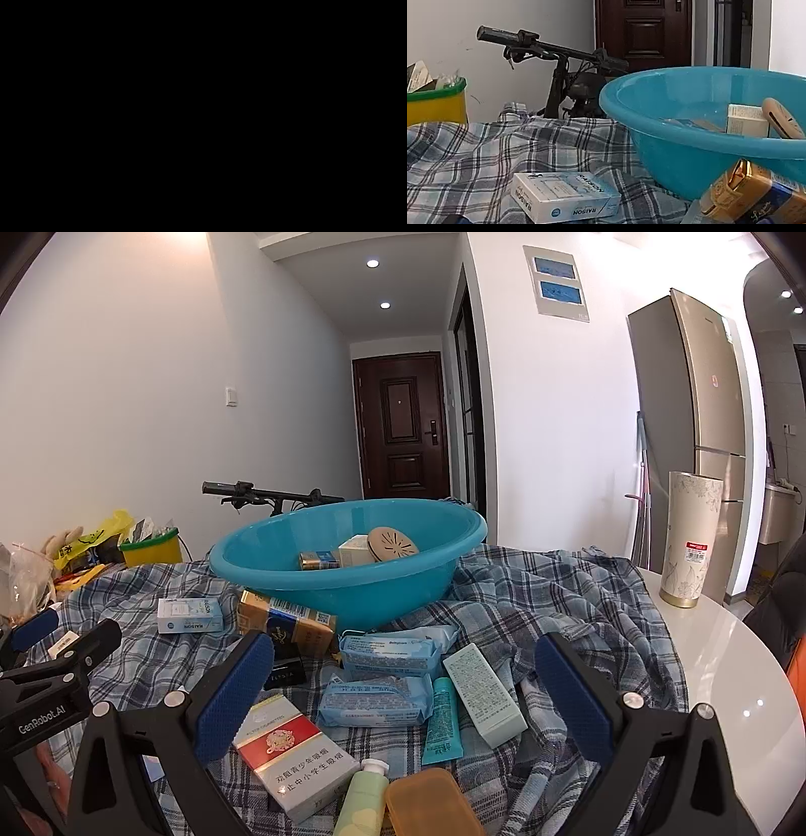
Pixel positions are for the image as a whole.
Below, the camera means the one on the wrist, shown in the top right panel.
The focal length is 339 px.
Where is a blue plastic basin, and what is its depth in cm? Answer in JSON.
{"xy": [735, 149], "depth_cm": 23.1}
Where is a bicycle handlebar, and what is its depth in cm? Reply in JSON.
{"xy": [550, 51], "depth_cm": 81.3}
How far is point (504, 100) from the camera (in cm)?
156.9
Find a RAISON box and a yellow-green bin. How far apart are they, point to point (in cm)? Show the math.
RAISON box: pixel (567, 196), depth: about 28.0 cm
Yellow-green bin: pixel (426, 106), depth: about 45.6 cm
Gap across the image: about 26.0 cm
Depth gap = 45.6 - 28.0 = 17.6 cm
Straight-line distance = sqrt(gap across the image^2 + depth gap^2) = sqrt(26.0^2 + 17.6^2) = 31.4 cm
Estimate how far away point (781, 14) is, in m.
1.427
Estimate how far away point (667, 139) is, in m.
0.259
